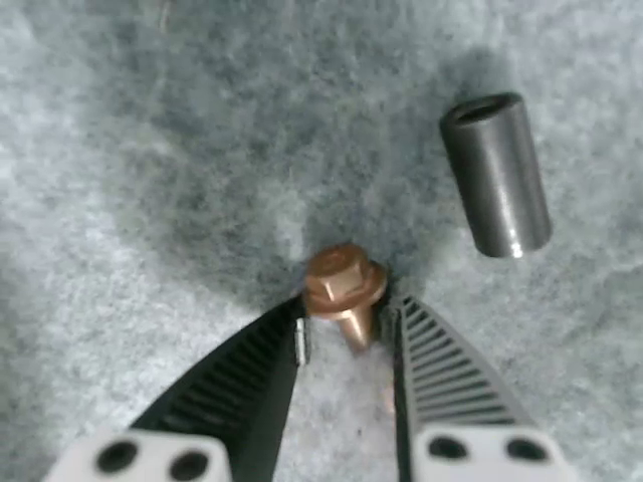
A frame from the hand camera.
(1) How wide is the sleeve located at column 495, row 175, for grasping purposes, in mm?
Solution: About 18 millimeters
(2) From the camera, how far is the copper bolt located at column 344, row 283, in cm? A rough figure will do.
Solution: About 11 centimeters
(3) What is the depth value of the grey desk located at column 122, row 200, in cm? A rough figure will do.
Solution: About 10 centimeters
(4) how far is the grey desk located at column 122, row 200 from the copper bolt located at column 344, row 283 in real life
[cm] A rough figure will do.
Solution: About 5 centimeters
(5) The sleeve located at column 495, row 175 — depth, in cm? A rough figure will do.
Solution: About 10 centimeters
